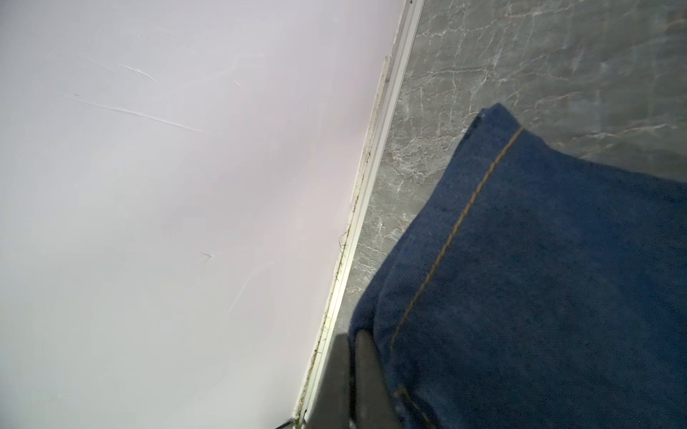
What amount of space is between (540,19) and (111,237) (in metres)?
0.354

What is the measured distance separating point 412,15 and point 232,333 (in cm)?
38.4

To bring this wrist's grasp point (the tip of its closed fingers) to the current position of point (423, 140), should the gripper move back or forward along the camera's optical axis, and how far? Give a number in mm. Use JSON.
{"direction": "forward", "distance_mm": 122}

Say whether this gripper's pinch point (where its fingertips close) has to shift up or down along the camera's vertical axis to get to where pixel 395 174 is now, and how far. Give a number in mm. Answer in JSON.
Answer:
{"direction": "up", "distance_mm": 85}

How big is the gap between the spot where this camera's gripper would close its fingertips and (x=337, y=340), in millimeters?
11

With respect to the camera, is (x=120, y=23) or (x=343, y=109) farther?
(x=343, y=109)

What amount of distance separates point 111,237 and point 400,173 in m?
0.254

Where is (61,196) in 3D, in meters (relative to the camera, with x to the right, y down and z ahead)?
(-0.208, -0.010, 0.176)

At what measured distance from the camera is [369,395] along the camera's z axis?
0.211 feet

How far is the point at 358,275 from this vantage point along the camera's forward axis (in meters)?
0.262

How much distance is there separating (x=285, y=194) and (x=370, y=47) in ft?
0.631

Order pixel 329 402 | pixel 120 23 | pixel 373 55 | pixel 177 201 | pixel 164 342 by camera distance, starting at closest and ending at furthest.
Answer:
pixel 329 402, pixel 120 23, pixel 177 201, pixel 164 342, pixel 373 55

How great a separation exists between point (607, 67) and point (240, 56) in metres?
0.259

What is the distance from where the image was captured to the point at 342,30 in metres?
0.262

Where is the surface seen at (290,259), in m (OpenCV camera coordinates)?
(-0.073, 0.058, 0.312)

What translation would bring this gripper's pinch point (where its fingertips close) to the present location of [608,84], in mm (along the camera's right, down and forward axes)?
(146, -117, 39)

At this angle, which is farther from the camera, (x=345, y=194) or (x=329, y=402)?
(x=345, y=194)

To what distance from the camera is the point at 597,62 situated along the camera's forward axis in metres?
0.137

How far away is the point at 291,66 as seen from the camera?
0.796 feet

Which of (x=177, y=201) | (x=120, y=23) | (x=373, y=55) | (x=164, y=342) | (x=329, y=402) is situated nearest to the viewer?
(x=329, y=402)

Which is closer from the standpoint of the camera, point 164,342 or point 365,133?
point 164,342

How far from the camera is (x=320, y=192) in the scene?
0.309 meters

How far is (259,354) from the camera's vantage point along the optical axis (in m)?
0.328

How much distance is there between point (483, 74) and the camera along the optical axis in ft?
0.602

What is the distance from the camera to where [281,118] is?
252 mm

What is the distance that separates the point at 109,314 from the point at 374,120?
33.4cm

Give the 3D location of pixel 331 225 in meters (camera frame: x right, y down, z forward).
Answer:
(-0.021, 0.017, 0.337)
